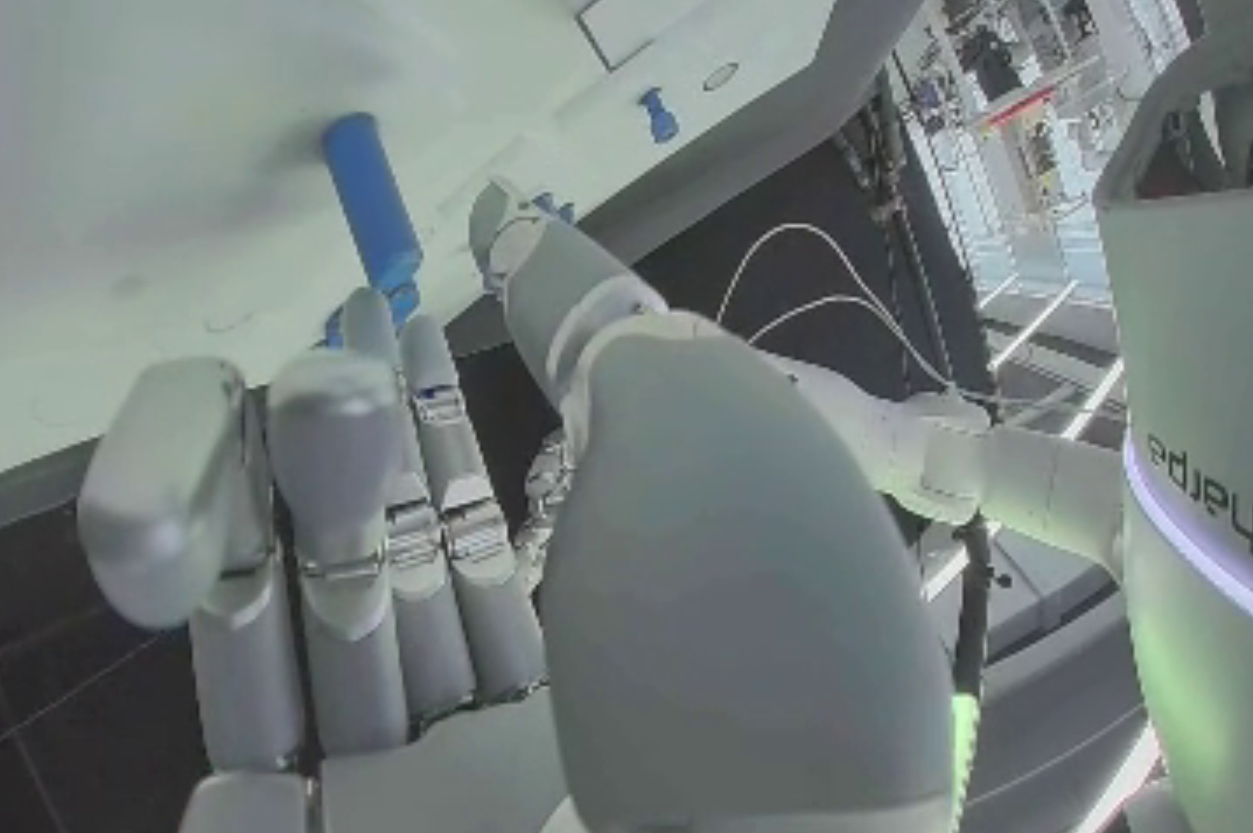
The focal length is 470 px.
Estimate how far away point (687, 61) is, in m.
0.19
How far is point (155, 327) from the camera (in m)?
0.14
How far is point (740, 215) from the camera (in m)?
0.68
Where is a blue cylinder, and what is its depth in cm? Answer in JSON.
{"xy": [372, 208], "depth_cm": 11.2}
